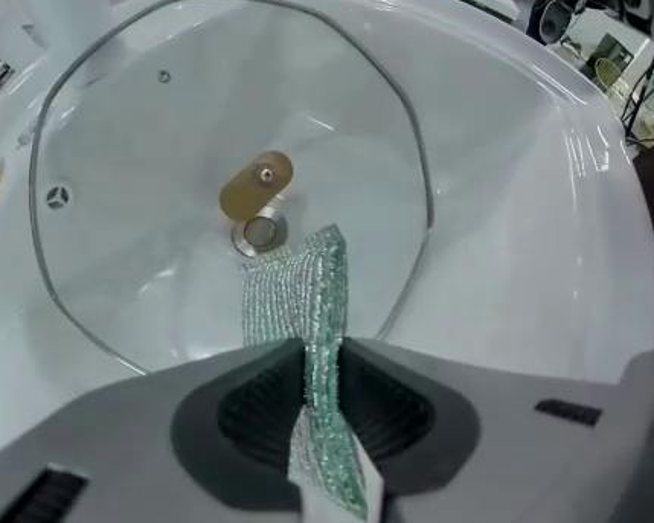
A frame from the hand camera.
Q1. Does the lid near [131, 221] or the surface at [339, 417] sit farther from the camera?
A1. lid near [131, 221]

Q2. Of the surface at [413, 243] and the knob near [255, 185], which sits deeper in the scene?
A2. surface at [413, 243]

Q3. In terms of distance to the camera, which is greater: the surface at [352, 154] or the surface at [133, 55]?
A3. surface at [352, 154]

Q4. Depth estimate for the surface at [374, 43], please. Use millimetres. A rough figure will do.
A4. 162

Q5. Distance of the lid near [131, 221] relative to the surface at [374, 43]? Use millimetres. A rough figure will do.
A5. 284

